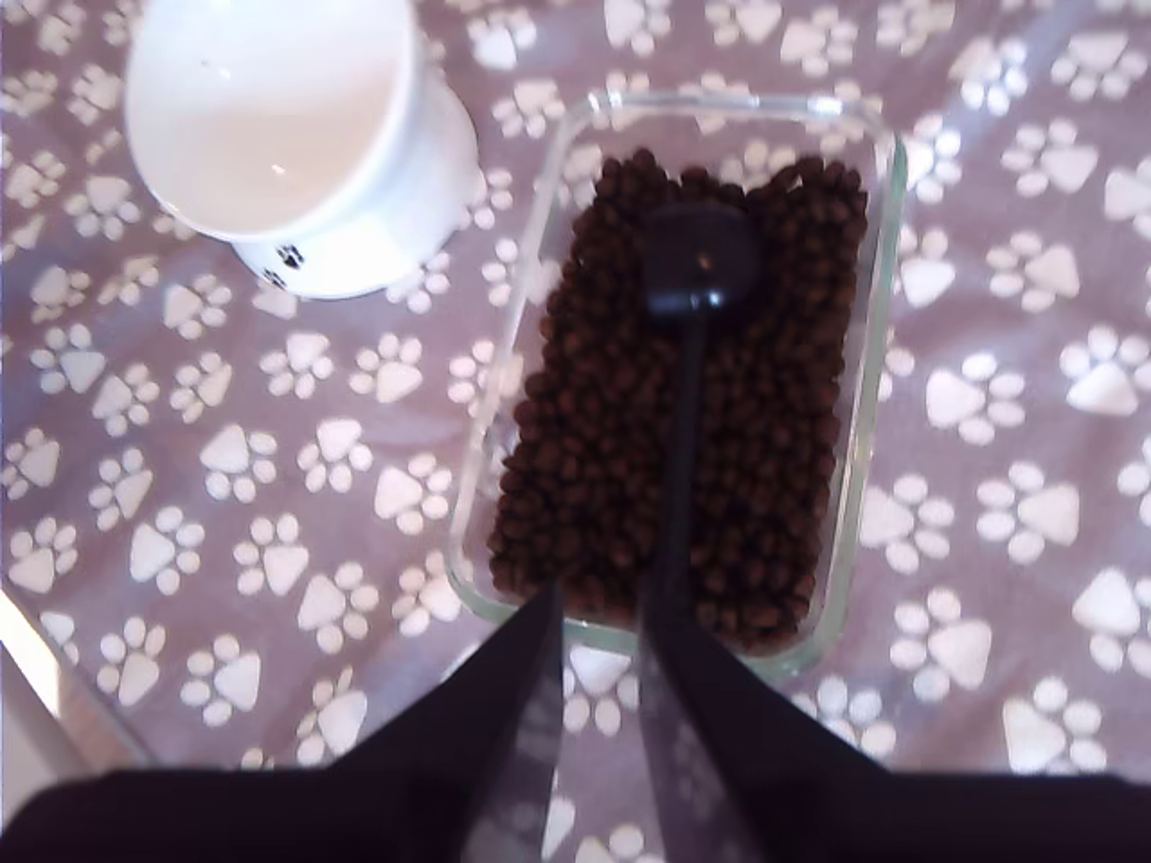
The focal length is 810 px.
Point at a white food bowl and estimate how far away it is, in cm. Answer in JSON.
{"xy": [272, 108], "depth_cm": 32.4}
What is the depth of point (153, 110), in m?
0.327
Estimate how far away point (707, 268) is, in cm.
25.7
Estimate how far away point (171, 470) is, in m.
0.345
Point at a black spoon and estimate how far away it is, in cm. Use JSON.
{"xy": [700, 261], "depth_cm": 25.7}
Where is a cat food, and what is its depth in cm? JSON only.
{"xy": [594, 414], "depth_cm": 27.0}
